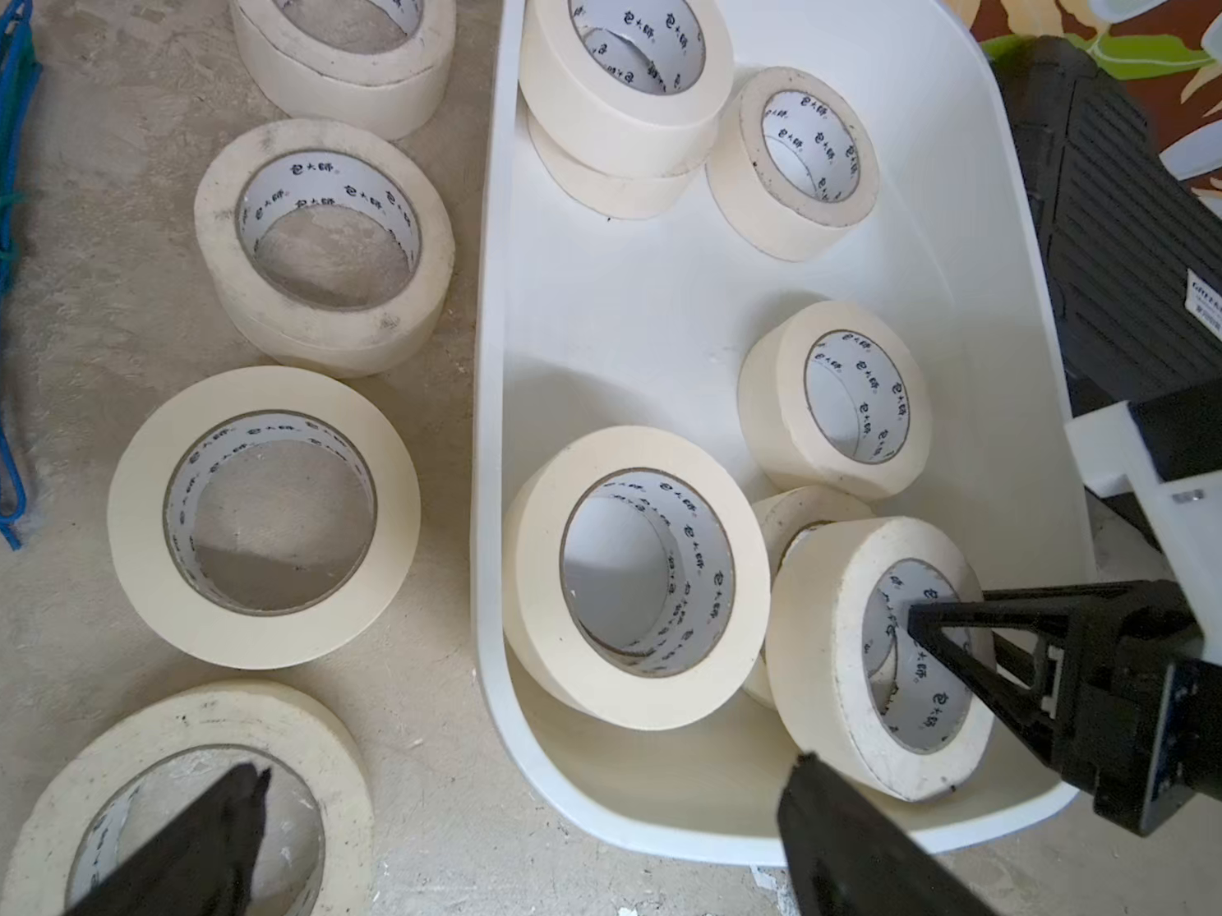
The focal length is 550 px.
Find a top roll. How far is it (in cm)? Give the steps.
Location: (380, 90)
Edges: (248, 70), (449, 70)
Size in pixels = 449 - 248 = 201 px
True size: about 10.4 cm
Distance from the camera = focal length * true size / size in pixels = 550 * 10.4 / 201 = 28.5 cm
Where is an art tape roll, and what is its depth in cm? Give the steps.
Location: (254, 405)
Edges: (228, 372), (300, 662)
Size in pixels = sqrt((300 - 228)^2 + (662 - 372)^2) = 299 px
True size: about 11.5 cm
Distance from the camera = focal length * true size / size in pixels = 550 * 11.5 / 299 = 21.2 cm
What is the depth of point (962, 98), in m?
0.363
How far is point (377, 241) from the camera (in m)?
0.302
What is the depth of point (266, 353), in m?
0.272
